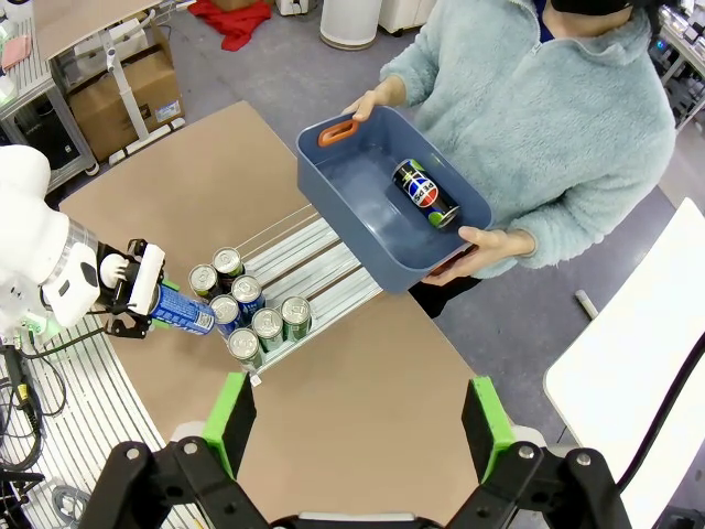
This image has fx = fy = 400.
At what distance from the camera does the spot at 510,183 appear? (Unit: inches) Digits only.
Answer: 25.5
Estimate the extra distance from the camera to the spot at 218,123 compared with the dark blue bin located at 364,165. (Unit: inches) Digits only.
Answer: 10.0
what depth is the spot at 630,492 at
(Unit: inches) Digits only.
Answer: 28.4
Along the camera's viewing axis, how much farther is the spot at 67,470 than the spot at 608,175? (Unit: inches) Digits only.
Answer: 7.0
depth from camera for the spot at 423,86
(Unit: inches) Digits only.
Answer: 30.1
